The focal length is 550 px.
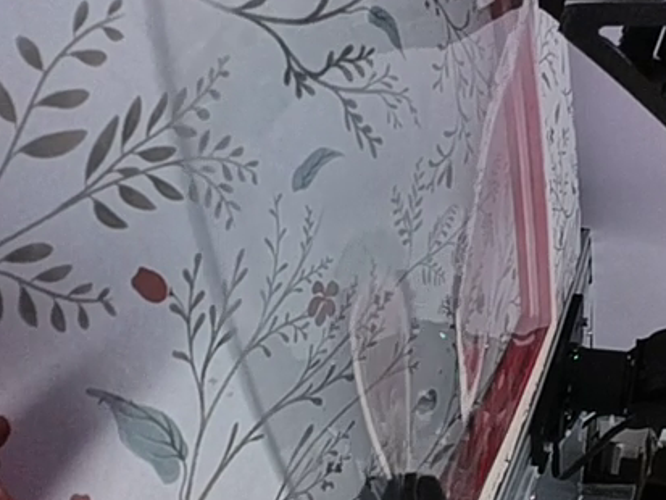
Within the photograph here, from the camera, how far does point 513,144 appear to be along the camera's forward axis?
0.312m

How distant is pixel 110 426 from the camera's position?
100 millimetres

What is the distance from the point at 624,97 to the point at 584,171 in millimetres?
104

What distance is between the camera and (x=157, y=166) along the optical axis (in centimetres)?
10.7

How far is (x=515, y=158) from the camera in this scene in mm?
314

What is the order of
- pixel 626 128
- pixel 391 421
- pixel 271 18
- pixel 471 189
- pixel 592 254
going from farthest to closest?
1. pixel 592 254
2. pixel 626 128
3. pixel 471 189
4. pixel 391 421
5. pixel 271 18

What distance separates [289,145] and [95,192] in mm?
60

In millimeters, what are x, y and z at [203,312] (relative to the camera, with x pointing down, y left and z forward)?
(14, 29, 121)

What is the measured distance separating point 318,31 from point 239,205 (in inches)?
2.27

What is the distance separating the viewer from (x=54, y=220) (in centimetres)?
8.9

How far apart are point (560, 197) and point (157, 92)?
0.425 meters

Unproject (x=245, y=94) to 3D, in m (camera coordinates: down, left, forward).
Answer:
(-0.037, 0.021, 0.127)

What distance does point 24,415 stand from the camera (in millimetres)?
85

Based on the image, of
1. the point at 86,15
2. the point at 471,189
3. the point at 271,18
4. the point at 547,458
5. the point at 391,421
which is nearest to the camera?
the point at 86,15

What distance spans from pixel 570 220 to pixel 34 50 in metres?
0.505

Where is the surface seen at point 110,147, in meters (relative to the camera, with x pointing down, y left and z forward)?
(-0.019, 0.042, 0.097)

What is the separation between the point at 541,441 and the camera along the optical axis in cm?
42.1

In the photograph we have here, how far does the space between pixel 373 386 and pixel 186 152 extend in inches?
4.33

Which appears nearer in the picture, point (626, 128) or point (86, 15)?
point (86, 15)

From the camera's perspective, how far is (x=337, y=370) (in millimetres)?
168

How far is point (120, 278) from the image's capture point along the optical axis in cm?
10.2

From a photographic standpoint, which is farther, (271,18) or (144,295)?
(271,18)
